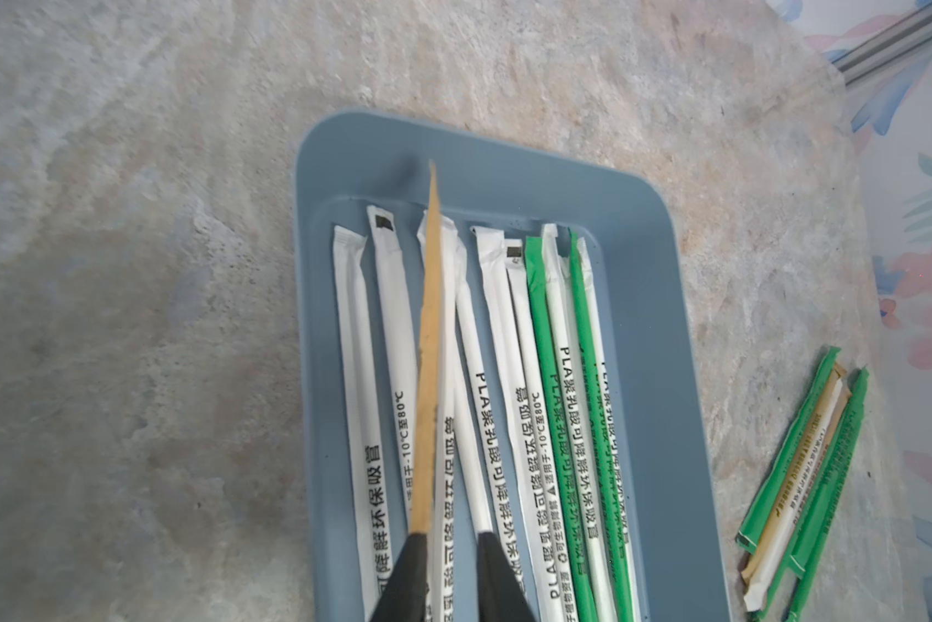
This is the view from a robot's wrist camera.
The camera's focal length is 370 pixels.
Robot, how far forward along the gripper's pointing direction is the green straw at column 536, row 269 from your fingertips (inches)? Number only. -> 4.5
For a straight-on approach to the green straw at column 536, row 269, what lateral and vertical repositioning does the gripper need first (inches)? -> right 1.6; up 1.3
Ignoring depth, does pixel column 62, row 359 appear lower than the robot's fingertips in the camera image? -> no
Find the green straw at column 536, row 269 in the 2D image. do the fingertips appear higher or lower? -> lower
